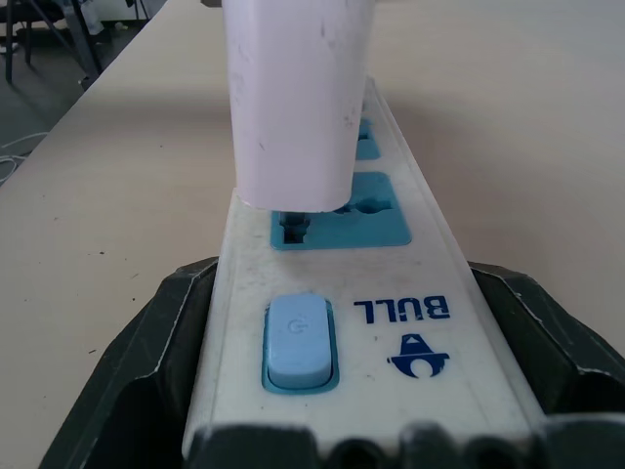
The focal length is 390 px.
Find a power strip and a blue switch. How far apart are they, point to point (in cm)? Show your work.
Power strip: at (424, 356), depth ≈ 6.7 cm
Blue switch: at (298, 346), depth ≈ 6.6 cm
Gap across the image ≈ 2.2 cm
Depth gap = 6.7 - 6.6 = 0.1 cm
Straight-line distance = √(gap across the image² + depth gap²) = √(2.2² + 0.1²) = 2.2 cm
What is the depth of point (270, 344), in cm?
6.6
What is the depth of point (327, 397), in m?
0.06
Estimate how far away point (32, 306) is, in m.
0.13
